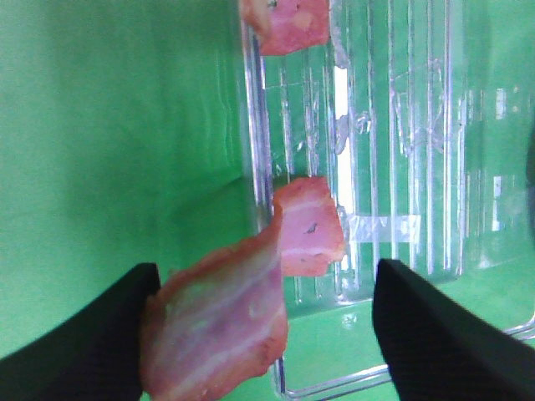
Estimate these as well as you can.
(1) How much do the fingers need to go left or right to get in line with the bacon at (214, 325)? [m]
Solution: 0.013 to the left
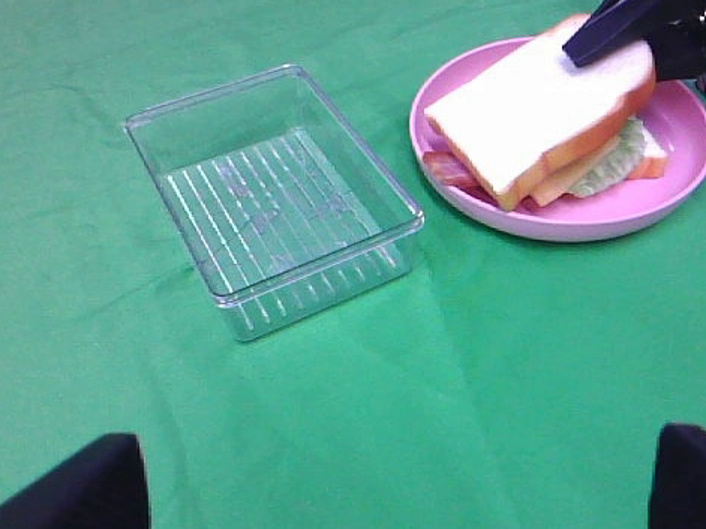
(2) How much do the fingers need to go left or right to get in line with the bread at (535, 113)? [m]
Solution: 0.094 to the right
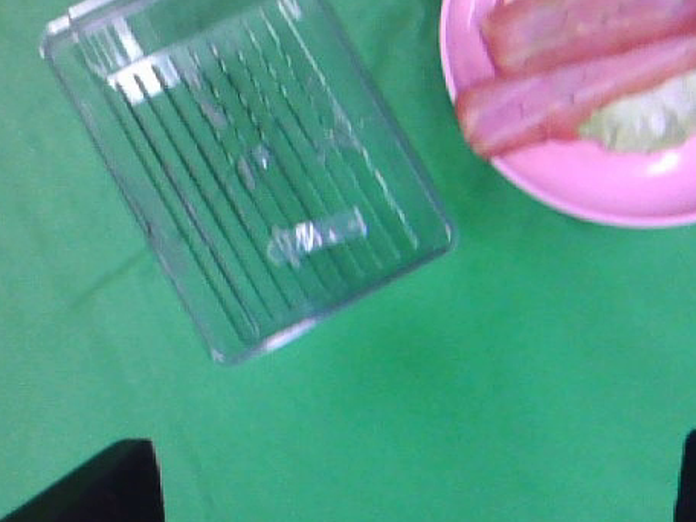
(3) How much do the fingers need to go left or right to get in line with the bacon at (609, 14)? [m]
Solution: 0.103 to the right
